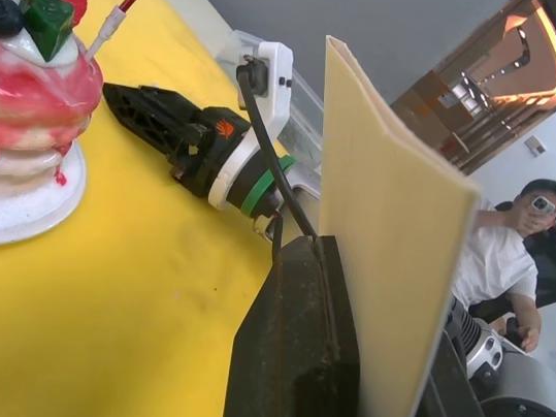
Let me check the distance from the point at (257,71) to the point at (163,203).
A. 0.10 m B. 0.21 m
A.
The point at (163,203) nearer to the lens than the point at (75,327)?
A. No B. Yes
A.
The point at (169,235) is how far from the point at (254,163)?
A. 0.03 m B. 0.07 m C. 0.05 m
B.
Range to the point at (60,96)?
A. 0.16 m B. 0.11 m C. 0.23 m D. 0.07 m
A.
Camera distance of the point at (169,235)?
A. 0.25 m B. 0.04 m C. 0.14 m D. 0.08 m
A.
